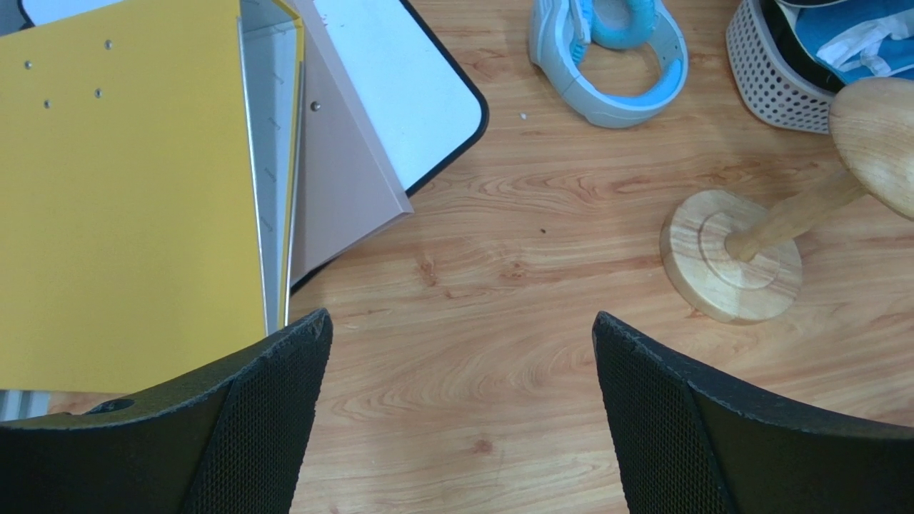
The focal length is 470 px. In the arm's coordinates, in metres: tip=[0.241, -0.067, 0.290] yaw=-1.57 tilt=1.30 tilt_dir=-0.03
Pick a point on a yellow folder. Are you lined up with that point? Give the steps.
Yellow folder: at (129, 193)
Spot straight below the gripper: (422, 415)
Error right in the picture ≈ -0.224 m
Error up in the picture ≈ 0.133 m
Picture right, in the arm's axes = (cos(yaw), sin(yaw)) = (cos(-1.57), sin(-1.57)) = (0.001, -1.000)
Picture up, in the arm's axes = (-sin(yaw), cos(yaw)) = (1.000, 0.001)
Move = error right * picture right + error up * picture up = -0.224 * (0.001, -1.000) + 0.133 * (1.000, 0.001) = (0.133, 0.224) m
New position = tip + move = (0.241, -0.067) + (0.133, 0.224) = (0.374, 0.157) m
Distance to move = sqrt(0.133^2 + 0.224^2) = 0.261 m
Lined up (within 0.02 m)? 0.261 >= 0.02, so no
